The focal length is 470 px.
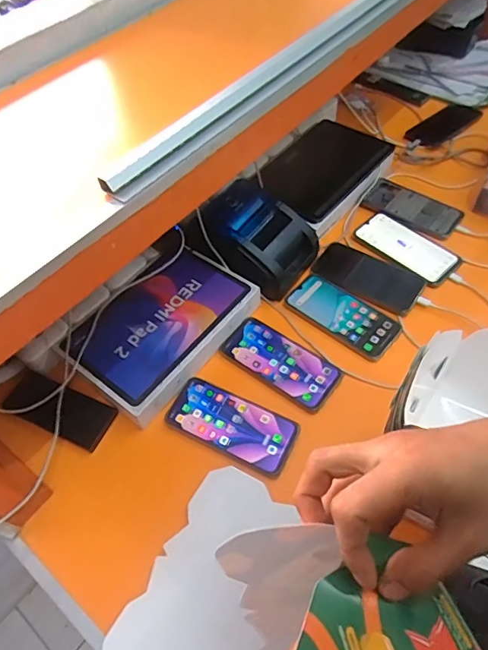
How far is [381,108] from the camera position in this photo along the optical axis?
105.5cm

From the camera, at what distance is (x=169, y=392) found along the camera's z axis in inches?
25.29

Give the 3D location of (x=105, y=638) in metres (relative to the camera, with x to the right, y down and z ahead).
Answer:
(-0.144, 0.325, 0.482)

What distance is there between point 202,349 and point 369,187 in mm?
455

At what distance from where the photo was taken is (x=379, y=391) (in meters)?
0.656

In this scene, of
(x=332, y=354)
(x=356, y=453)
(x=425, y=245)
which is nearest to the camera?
(x=356, y=453)

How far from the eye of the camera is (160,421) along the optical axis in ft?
2.072

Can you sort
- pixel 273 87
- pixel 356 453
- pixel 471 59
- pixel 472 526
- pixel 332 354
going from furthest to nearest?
pixel 471 59 → pixel 332 354 → pixel 273 87 → pixel 356 453 → pixel 472 526

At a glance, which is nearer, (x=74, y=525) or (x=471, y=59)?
(x=74, y=525)

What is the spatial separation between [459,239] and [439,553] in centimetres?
68.6

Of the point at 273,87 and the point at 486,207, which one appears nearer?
the point at 273,87

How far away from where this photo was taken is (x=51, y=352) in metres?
0.676

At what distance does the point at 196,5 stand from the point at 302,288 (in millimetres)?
601

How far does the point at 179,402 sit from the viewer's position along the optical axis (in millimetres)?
644

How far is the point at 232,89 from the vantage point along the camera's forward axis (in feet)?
1.536

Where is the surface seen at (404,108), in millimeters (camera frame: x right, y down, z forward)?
(365, -493, 1064)

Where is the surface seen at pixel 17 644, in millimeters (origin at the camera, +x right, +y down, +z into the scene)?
(-608, 858, 1248)

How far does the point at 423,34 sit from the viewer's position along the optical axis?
3.497ft

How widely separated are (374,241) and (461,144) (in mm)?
349

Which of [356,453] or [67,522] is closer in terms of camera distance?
[356,453]

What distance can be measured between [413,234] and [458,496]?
2.150ft

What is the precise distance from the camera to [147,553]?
21.51 inches

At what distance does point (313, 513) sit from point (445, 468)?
0.079 m
